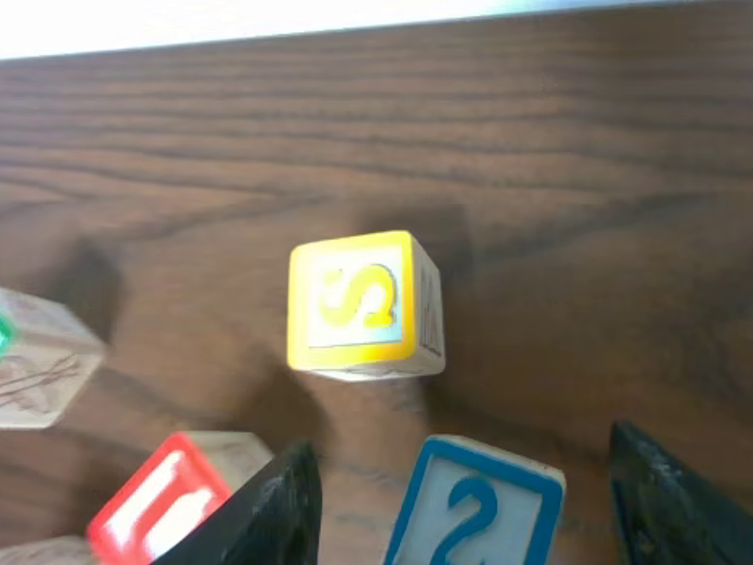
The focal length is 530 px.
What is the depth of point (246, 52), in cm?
18.9
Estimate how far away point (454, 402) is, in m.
0.139
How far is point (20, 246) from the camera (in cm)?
18.4
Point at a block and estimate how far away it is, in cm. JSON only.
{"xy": [473, 533], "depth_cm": 10.0}
